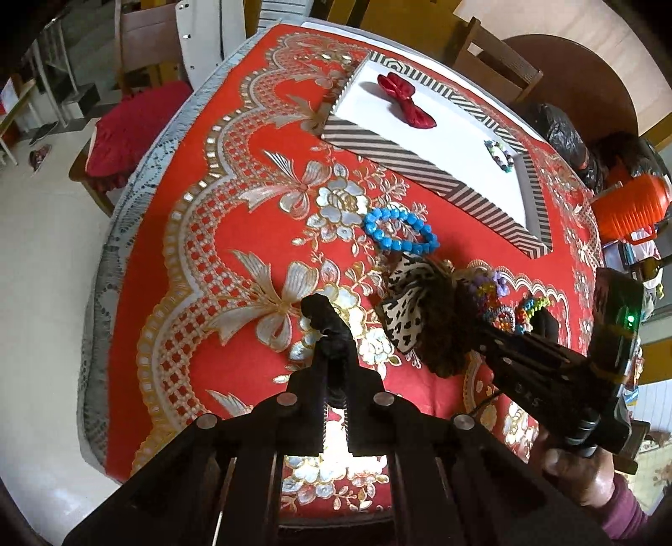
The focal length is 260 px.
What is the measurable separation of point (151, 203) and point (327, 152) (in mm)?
171

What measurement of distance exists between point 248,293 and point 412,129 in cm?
28.1

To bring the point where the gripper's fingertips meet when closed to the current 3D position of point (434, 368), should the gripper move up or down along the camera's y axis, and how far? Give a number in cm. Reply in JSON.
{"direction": "down", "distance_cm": 3.9}

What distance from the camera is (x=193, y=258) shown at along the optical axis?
171mm

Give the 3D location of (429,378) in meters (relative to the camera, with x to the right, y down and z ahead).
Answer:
(0.079, 0.083, 0.201)

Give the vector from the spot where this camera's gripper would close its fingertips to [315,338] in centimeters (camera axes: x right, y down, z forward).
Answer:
(-1.5, 0.6, 5.3)

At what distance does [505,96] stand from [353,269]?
112.8 cm

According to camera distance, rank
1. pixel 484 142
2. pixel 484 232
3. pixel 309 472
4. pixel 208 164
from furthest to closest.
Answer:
1. pixel 484 142
2. pixel 484 232
3. pixel 208 164
4. pixel 309 472

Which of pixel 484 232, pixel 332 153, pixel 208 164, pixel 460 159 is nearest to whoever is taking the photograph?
pixel 208 164

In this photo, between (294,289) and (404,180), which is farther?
(404,180)

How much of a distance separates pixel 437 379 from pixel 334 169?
213 millimetres

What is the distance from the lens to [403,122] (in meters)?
0.280

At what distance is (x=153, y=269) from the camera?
0.523 ft

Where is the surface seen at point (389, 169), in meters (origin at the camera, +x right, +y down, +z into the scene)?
(0.055, -0.117, 0.247)

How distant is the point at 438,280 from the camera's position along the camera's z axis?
0.668 feet

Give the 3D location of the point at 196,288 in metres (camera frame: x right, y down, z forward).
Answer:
(-0.101, 0.005, 0.167)

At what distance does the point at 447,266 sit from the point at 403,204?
7.4 cm

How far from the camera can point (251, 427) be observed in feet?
0.210

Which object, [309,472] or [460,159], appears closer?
[309,472]

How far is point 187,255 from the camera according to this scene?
0.170m

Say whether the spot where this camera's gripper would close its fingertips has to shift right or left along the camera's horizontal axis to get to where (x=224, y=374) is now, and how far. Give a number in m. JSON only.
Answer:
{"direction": "left", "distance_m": 0.077}

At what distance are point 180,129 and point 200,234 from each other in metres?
0.132

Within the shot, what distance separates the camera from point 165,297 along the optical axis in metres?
0.158

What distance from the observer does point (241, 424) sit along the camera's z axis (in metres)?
0.067

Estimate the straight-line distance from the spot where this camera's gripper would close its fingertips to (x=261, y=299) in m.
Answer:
0.076

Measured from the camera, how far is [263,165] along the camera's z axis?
20.8cm

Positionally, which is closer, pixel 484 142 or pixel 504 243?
pixel 504 243
